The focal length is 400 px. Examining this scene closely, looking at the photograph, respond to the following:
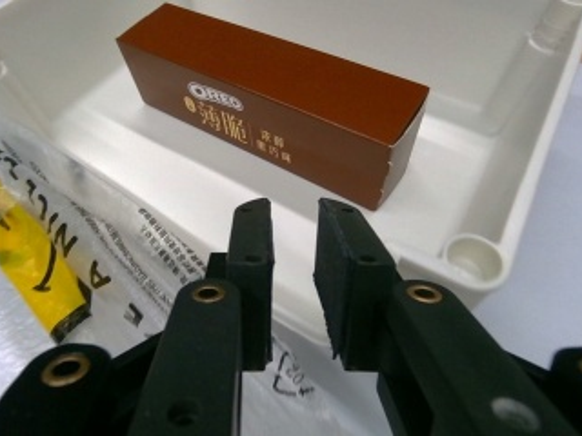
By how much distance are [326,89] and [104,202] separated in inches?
4.84

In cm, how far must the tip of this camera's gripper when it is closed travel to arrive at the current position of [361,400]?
9.8

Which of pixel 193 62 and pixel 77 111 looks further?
pixel 77 111

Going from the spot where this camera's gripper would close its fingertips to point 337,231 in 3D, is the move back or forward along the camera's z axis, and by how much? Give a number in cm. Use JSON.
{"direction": "back", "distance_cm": 2.0}

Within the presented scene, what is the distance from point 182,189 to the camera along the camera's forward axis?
0.784 ft

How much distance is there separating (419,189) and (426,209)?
0.048 feet

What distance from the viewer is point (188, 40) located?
0.768 ft

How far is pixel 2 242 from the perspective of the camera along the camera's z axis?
16.0cm

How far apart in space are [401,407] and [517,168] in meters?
0.124

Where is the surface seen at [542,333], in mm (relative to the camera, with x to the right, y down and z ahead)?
(115, 53, 190)

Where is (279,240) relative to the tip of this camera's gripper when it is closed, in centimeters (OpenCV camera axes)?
(-0.6, 0.4, 10.5)

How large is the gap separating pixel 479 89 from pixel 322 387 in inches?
8.28

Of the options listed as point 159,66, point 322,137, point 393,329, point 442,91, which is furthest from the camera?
point 442,91

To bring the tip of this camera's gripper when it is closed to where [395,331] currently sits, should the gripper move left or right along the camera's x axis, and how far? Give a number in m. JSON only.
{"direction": "right", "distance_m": 0.019}

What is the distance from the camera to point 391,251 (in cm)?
11.8

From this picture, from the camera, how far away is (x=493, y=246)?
124 mm

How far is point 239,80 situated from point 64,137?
5.66 inches

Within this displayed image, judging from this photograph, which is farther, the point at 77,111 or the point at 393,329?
the point at 77,111

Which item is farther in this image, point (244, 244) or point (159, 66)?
point (159, 66)

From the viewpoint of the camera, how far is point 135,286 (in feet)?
0.477

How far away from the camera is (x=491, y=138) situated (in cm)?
26.1

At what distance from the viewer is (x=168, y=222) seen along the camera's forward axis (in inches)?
8.60

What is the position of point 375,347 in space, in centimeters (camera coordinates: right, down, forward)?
(1.8, 2.8, 8.5)

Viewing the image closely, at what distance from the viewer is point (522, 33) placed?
0.229 m

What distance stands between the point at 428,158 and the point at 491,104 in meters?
0.058

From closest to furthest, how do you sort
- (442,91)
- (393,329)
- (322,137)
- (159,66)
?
(393,329), (322,137), (159,66), (442,91)

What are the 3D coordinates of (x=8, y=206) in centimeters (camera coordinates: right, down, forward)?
(-13.2, -0.6, 17.3)
